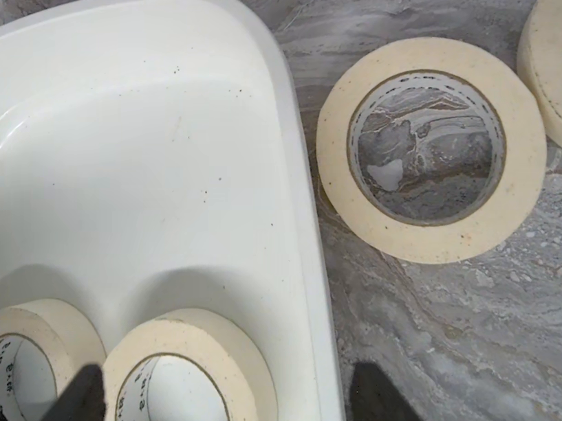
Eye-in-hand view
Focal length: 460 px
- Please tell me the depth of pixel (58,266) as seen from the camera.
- Roughly 36.9 cm
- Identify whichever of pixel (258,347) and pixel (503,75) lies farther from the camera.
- Pixel (258,347)
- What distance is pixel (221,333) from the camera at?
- Roughly 30.3 cm
